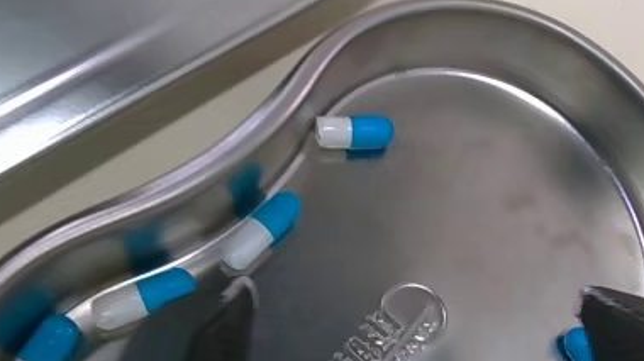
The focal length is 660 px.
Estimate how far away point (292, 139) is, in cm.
14.3
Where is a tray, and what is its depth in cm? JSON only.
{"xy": [534, 178], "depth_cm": 16.6}
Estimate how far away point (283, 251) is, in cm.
14.6
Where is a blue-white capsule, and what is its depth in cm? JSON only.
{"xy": [143, 297], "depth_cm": 13.0}
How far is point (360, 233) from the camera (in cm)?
15.1
